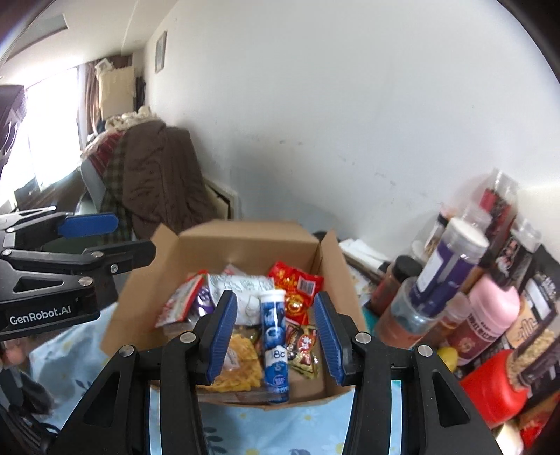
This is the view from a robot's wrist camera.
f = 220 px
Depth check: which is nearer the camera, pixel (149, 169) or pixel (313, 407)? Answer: pixel (313, 407)
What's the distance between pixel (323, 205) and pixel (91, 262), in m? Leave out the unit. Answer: 0.536
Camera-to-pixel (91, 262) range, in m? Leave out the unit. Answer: 0.078
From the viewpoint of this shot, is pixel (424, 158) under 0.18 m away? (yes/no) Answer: no
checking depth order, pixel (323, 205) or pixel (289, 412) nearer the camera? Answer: pixel (289, 412)
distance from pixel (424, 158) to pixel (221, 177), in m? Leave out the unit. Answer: 0.833
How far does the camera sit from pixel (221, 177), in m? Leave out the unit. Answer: 0.941
